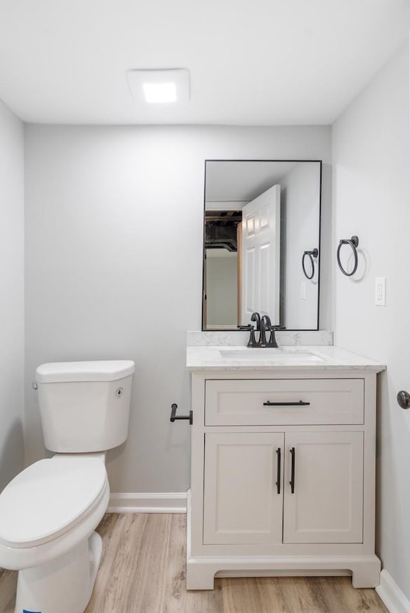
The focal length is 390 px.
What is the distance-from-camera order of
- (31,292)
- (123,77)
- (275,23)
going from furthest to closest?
1. (31,292)
2. (123,77)
3. (275,23)

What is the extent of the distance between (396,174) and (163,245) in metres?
1.18

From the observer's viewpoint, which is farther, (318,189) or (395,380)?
(318,189)

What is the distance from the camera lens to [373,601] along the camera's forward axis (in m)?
1.55

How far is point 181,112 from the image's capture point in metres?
2.02

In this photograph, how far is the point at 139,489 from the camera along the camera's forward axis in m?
2.20

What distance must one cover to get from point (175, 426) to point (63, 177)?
154cm

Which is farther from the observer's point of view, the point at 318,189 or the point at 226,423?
the point at 318,189

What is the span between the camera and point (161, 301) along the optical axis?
2.20m

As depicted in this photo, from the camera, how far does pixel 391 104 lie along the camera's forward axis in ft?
5.27

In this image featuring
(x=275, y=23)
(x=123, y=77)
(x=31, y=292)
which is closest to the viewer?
(x=275, y=23)

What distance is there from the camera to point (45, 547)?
47.5 inches

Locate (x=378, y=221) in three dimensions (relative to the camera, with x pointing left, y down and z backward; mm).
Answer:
(-739, -363, -1698)

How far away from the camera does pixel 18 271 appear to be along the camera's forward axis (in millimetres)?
2097

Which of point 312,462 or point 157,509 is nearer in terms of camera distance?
point 312,462

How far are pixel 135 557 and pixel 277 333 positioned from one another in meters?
1.32

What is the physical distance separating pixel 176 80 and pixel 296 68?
0.52m

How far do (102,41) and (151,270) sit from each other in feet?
3.51

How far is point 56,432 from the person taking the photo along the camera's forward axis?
6.20 feet

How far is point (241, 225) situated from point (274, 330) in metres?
0.61

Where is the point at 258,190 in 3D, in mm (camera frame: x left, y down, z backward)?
(-299, -646, -2201)

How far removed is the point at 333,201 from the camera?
2193mm

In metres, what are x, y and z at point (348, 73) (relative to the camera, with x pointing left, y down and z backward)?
(-0.62, -1.01, -1.74)
